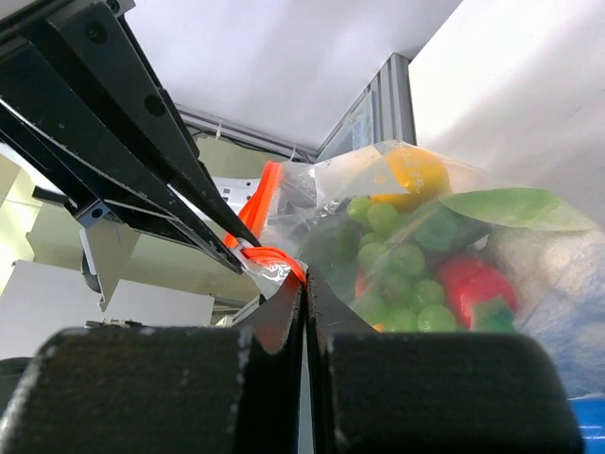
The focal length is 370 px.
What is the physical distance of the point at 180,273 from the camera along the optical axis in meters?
2.217

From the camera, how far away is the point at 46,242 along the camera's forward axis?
6.083 ft

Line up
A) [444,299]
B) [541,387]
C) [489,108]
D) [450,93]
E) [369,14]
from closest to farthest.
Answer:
[541,387]
[444,299]
[489,108]
[450,93]
[369,14]

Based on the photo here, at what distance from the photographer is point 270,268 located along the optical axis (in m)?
0.173

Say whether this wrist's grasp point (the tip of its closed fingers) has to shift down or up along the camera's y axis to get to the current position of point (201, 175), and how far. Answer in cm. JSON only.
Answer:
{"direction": "up", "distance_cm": 4.2}

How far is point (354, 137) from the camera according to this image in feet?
2.150

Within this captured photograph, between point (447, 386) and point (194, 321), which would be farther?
point (194, 321)

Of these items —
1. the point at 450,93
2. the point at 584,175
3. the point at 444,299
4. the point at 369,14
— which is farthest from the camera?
the point at 369,14

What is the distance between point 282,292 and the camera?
10.9cm

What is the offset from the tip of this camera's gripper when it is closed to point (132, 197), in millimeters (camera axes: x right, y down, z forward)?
(-87, -33, 36)

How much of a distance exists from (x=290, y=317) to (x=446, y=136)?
0.400 metres

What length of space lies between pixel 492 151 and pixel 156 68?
1.898ft

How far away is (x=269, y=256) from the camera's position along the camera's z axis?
172 millimetres

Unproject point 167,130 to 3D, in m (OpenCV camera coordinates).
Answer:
(-0.062, -0.045, 0.165)

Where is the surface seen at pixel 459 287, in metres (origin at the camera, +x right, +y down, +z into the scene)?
(0.081, 0.030, 0.194)

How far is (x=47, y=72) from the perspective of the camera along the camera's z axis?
0.449 ft

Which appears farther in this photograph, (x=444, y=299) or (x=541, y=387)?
(x=444, y=299)

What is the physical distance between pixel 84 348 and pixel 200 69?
70.6 cm

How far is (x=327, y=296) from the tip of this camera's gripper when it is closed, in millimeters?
44

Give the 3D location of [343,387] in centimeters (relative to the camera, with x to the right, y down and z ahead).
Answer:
(0.3, 1.4, 3.2)

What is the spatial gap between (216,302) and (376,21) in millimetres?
1944

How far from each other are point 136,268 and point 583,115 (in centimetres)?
223.7

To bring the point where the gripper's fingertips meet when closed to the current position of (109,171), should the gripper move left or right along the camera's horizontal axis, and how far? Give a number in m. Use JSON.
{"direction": "left", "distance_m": 0.082}

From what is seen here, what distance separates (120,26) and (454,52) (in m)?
0.428

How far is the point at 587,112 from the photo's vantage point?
278 millimetres

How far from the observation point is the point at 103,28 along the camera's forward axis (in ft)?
0.470

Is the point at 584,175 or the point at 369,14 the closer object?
the point at 584,175
